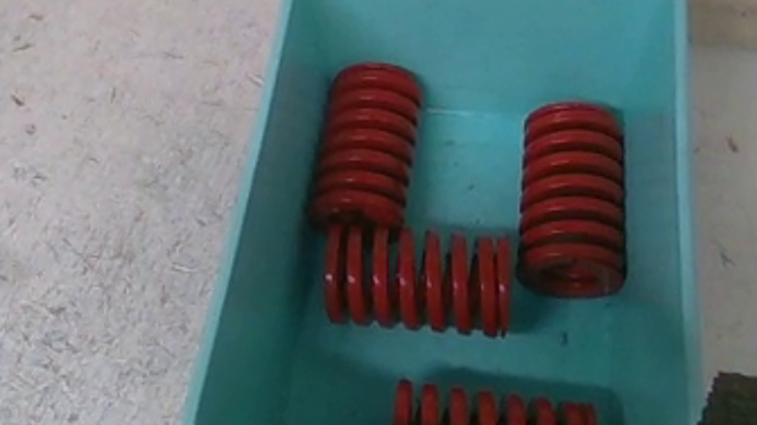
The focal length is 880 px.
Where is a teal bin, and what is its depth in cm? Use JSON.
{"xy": [502, 39], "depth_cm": 26.6}
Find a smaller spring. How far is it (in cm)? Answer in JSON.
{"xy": [380, 283], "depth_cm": 24.3}
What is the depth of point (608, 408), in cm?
24.5
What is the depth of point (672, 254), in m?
0.203
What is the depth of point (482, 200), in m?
0.281
